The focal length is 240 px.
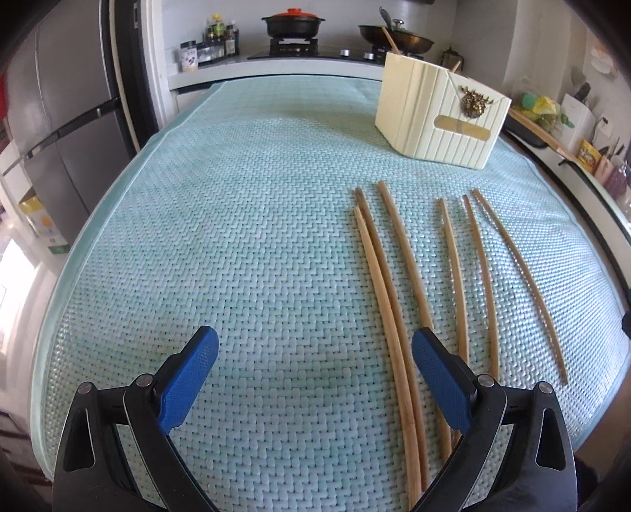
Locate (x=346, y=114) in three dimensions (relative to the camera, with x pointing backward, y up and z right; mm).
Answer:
(-355, 246, 56)

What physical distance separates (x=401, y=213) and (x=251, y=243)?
129 millimetres

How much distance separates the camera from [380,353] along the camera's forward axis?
0.127m

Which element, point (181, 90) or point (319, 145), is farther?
point (181, 90)

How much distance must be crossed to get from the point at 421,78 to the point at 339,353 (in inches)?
10.86

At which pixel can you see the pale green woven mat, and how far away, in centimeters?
(237,236), 17.6 centimeters

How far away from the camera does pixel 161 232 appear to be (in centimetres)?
17.7

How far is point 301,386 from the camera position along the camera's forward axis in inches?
4.48

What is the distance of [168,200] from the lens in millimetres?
204

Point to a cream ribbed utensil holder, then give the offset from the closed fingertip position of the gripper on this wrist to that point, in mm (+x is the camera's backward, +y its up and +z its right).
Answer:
[442,114], offset (-85, 204, 149)

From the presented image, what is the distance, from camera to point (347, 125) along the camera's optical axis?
0.320m

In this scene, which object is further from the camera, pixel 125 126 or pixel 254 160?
pixel 125 126

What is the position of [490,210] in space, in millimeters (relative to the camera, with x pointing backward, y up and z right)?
(-213, 55, 194)

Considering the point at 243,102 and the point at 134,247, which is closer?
the point at 134,247

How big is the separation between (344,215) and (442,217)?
3.74 inches

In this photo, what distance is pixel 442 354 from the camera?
8.4cm

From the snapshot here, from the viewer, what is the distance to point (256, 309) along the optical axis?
0.141 meters

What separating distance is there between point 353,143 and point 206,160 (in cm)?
18.3

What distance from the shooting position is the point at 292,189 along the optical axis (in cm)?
21.5
